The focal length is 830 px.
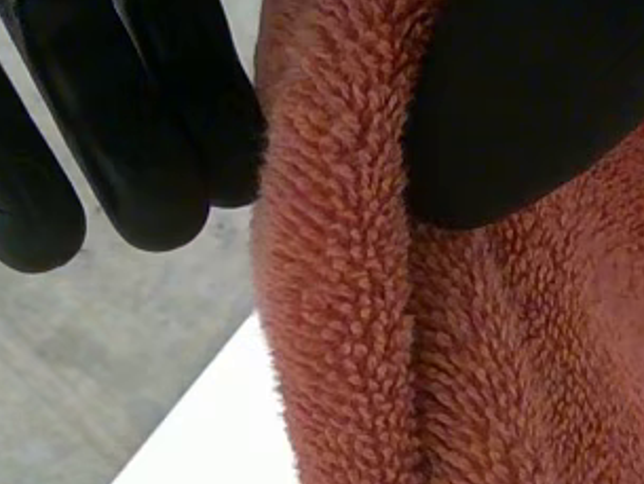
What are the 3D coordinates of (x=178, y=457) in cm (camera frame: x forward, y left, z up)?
(62.2, 11.0, -16.4)

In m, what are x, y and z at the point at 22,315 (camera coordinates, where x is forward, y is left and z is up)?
(0.657, 0.244, -0.060)

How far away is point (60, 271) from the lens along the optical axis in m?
0.68

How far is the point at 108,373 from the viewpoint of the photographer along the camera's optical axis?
692mm

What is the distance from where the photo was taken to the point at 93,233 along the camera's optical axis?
0.70 metres

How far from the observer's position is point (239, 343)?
0.73 meters

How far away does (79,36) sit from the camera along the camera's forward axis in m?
0.12

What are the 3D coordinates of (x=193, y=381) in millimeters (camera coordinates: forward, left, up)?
(735, 116, -125)

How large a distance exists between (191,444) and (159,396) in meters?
0.10

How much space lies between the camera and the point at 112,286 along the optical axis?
27.72 inches

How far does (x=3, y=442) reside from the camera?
2.083 ft

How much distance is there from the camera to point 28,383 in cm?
65.2

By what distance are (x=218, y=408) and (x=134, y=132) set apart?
54.5cm

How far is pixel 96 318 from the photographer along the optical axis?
2.269 feet
